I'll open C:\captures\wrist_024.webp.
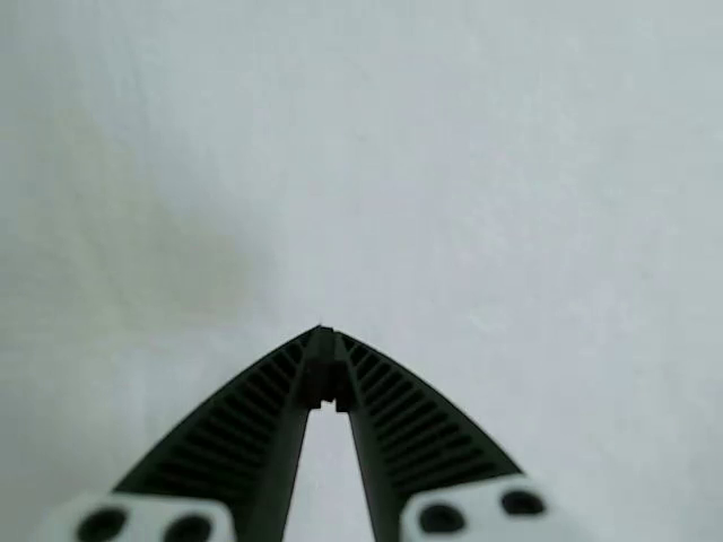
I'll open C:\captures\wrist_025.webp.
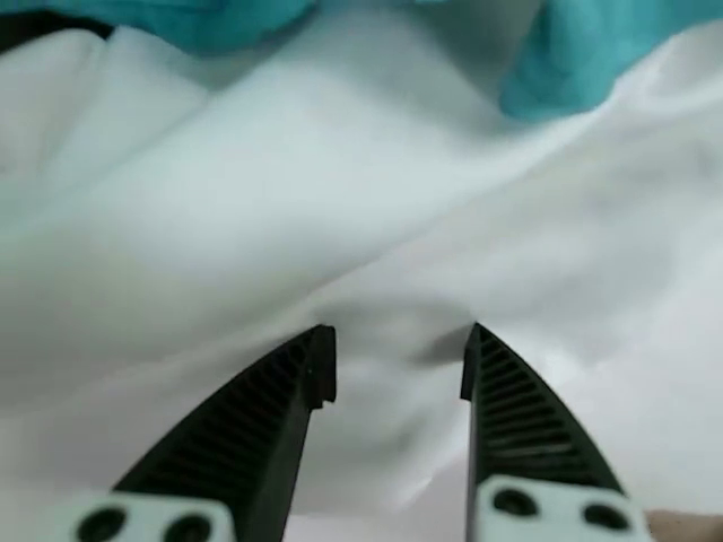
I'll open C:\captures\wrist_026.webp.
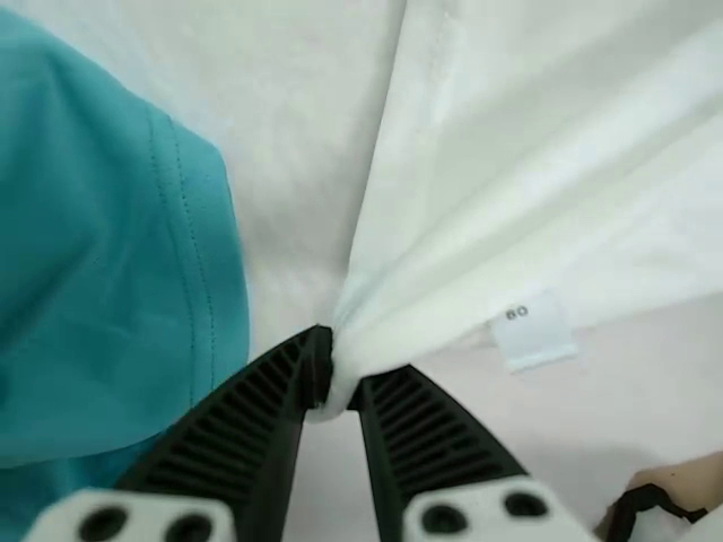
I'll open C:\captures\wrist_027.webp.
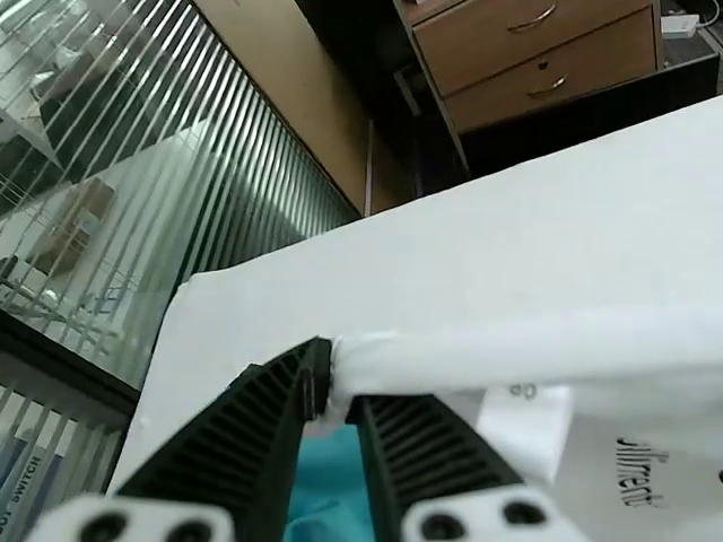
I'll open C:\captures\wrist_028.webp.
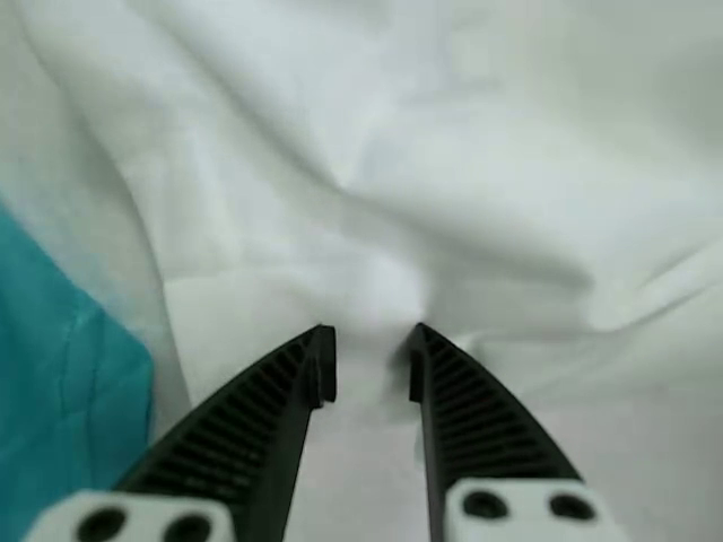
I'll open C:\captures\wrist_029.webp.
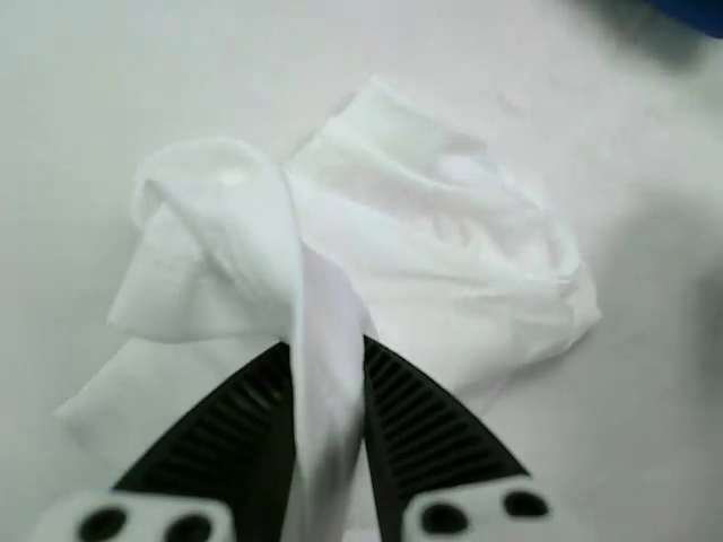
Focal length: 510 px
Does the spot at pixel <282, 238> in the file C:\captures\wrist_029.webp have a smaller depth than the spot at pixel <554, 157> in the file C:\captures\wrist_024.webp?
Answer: yep
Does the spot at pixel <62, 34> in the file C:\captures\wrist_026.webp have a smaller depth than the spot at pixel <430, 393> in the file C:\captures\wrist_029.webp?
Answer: nope
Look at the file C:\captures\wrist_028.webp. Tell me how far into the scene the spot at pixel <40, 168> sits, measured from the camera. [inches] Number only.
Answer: 5.0
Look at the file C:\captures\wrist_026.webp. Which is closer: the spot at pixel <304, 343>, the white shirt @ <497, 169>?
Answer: spot at pixel <304, 343>
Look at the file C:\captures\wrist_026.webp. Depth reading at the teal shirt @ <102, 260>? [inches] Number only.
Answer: 6.6
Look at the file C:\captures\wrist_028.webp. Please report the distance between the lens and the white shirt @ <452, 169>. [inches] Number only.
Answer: 4.7
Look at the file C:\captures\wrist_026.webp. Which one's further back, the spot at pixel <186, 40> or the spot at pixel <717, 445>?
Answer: spot at pixel <717, 445>
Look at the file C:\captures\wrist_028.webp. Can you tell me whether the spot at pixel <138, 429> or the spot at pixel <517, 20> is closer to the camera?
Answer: spot at pixel <517, 20>
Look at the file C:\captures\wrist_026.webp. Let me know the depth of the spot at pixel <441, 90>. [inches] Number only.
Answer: 6.0
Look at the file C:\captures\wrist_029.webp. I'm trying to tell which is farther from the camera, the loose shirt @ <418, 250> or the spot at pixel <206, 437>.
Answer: loose shirt @ <418, 250>
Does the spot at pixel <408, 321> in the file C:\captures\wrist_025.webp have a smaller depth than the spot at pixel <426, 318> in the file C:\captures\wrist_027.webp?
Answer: yep
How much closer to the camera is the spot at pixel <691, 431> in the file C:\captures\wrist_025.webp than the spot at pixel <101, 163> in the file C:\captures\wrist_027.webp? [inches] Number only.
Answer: 24.9
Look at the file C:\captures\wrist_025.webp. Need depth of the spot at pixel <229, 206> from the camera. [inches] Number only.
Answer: 5.8
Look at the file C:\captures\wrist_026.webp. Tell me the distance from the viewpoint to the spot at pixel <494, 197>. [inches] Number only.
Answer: 6.2
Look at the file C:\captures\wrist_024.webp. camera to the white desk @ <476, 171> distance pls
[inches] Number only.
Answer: 6.3
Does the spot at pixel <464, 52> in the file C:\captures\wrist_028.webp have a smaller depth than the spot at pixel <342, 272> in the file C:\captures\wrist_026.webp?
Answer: yep
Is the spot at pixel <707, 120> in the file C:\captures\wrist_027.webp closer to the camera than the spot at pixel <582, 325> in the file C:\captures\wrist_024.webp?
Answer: nope
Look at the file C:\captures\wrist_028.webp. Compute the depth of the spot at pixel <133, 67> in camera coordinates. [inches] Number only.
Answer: 4.8
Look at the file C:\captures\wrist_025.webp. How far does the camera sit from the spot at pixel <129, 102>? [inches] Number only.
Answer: 5.7
